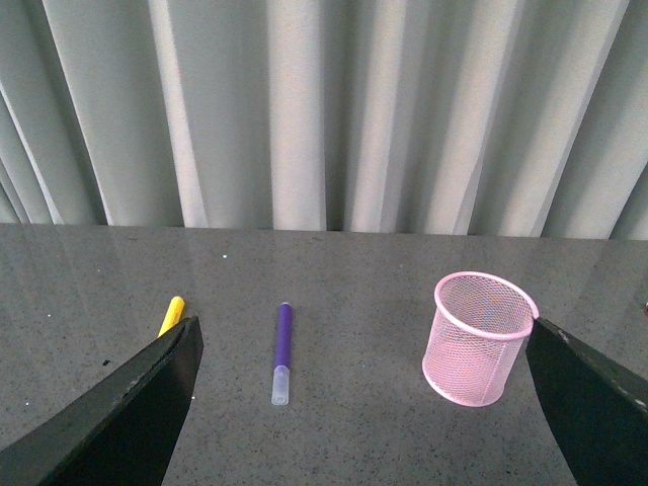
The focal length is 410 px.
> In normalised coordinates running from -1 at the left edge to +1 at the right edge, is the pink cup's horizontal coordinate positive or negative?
Positive
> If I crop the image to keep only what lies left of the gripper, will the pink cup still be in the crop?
No
